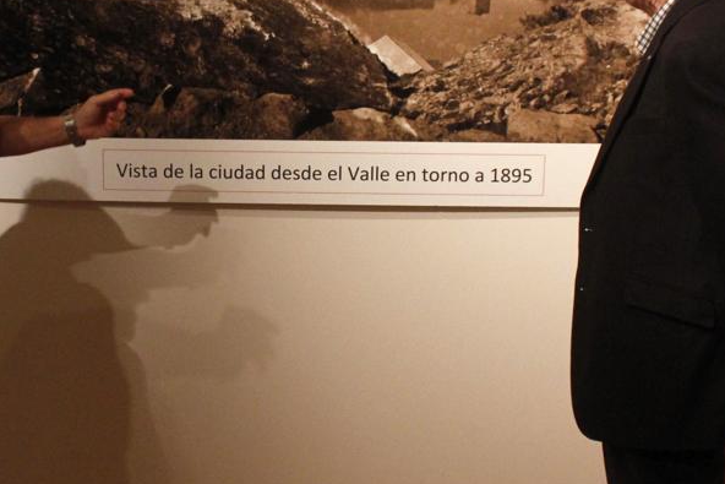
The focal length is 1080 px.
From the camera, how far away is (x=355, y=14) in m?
2.92

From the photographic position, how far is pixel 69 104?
2.89 m

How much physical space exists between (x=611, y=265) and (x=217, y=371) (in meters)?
1.37

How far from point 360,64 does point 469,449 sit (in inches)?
45.1

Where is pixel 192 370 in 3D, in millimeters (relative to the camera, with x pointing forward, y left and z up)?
(3114, 493, -373)

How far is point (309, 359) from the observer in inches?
123

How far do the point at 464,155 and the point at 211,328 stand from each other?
0.87m

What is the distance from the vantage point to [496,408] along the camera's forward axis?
3.20m

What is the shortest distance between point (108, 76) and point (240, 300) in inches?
29.1

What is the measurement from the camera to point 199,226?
303cm

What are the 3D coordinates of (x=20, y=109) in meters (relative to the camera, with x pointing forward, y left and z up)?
(2.88, 0.95, 0.37)

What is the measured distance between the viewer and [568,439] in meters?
3.23

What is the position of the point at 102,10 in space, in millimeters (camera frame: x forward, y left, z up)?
(2867, 711, 635)

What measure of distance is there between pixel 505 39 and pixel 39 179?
4.40ft

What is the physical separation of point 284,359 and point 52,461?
754mm

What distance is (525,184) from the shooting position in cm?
305

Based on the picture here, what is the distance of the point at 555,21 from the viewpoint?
2.97m

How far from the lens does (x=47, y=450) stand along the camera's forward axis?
3115mm
